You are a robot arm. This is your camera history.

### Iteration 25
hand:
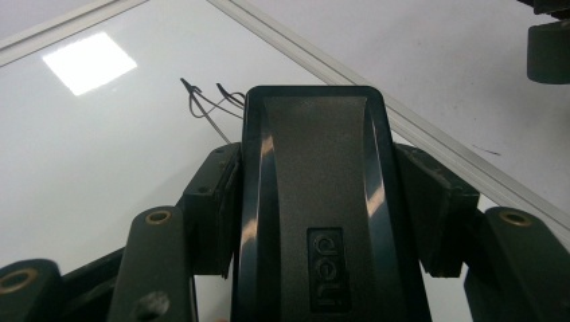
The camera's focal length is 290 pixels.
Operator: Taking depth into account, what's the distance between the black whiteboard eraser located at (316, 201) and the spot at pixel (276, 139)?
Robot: 2.3 centimeters
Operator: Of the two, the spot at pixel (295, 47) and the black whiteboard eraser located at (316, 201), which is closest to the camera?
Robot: the black whiteboard eraser located at (316, 201)
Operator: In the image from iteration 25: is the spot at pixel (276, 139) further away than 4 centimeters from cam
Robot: yep

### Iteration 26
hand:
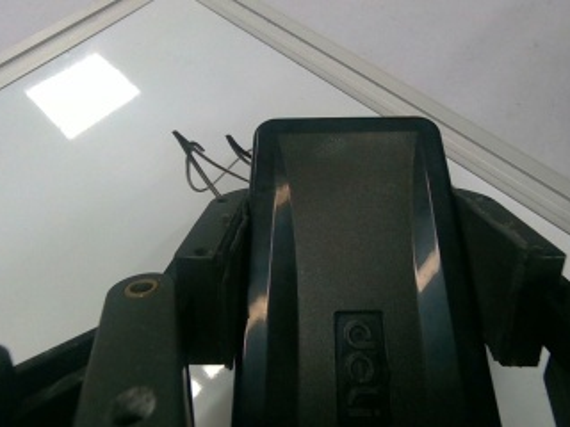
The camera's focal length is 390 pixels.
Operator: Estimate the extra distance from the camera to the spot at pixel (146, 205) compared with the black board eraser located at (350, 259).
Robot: 5.7 centimeters
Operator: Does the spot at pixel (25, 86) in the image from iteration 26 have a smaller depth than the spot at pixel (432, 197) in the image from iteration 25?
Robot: nope

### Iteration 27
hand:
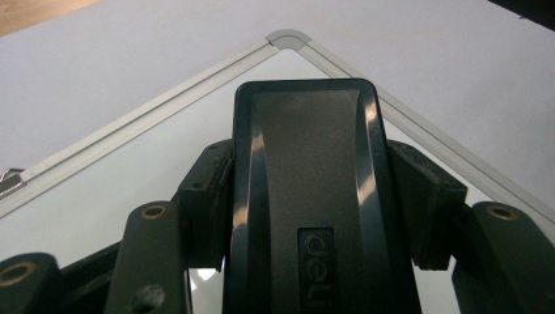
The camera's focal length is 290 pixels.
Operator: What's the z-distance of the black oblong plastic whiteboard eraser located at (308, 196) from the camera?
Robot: 7.8 centimeters
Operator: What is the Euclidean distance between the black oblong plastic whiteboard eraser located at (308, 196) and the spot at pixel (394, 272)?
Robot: 2.8 centimeters
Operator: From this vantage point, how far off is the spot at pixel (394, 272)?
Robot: 7.0 centimeters
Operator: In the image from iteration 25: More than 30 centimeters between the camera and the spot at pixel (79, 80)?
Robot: nope
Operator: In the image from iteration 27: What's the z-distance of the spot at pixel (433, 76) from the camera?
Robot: 21.6 centimeters
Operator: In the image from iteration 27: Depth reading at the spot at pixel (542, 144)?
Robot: 18.6 centimeters
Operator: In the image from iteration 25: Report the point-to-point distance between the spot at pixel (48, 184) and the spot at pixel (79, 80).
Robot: 6.3 centimeters
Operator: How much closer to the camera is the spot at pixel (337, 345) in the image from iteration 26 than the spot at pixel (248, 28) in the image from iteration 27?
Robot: 16.5 centimeters
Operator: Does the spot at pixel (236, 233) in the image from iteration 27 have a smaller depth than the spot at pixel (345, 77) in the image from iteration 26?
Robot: yep
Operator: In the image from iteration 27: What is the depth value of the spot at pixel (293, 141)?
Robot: 8.5 centimeters
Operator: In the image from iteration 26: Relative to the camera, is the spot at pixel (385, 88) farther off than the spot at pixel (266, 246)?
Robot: yep
